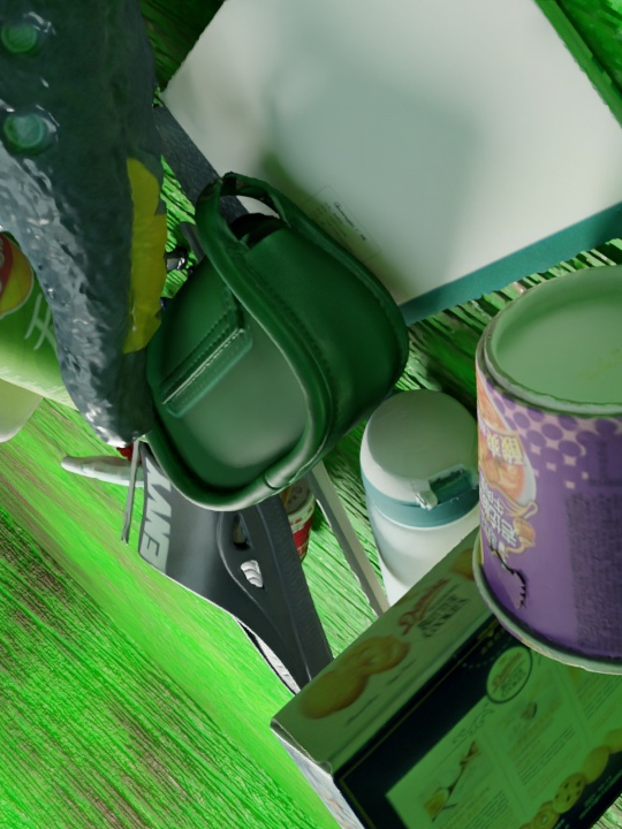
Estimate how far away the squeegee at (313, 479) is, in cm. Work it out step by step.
Edges: (183, 224), (386, 610)
Real span ≈ 27.0 cm
Span in pixels = √((386 - 183)² + (610 - 224)²) = 436 px
Focal length ≈ 1060 px
Depth = focal length · real span / span in pixels = 1060 · 27.0 / 436 = 65.6 cm
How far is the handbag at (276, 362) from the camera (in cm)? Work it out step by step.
Edges: (353, 255), (160, 466)
Real span ≈ 12.7 cm
Span in pixels = √((353 - 160)² + (466 - 255)²) = 286 px
Depth = focal length · real span / span in pixels = 1060 · 12.7 / 286 = 47.1 cm
